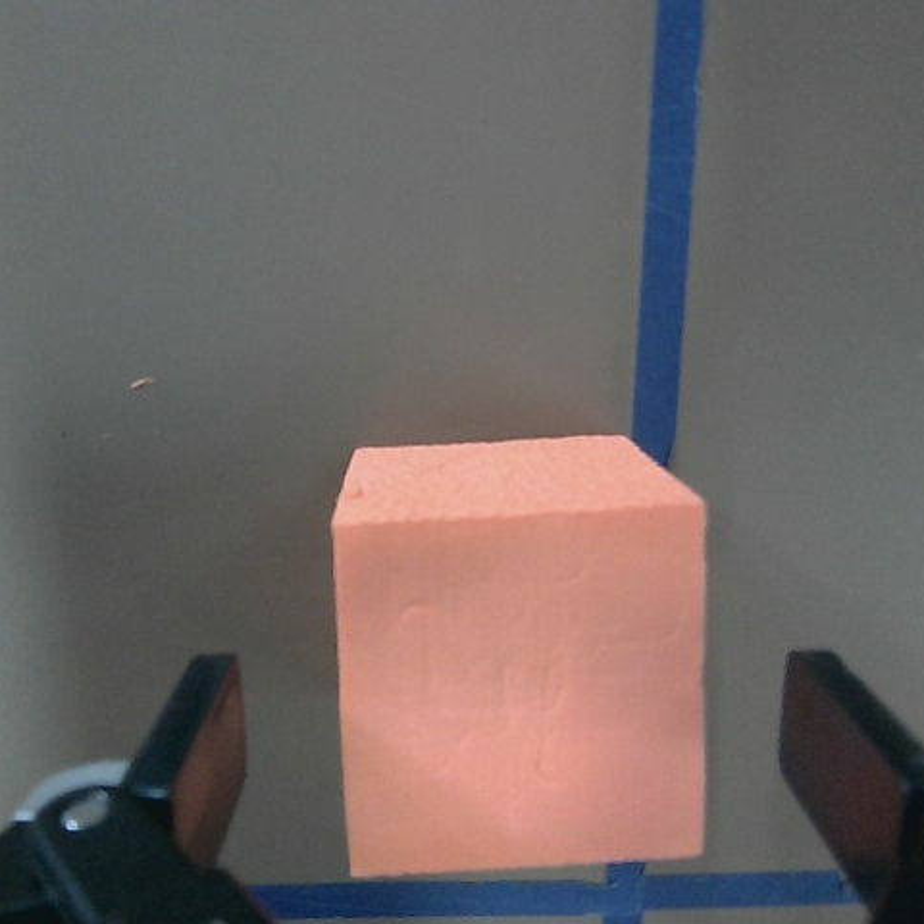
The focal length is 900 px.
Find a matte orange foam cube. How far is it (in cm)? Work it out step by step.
Pixel: (520, 576)
Opposite edges: (338, 662), (704, 646)
Apparent span = √((704 - 338)² + (662 - 646)²) = 366 px
True span ≈ 5.9 cm
Distance from the camera = focal length × true span / apparent span = 900 × 5.9 / 366 = 14.5 cm
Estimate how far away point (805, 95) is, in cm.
18.5
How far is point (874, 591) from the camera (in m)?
0.21
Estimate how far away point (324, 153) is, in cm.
18.5
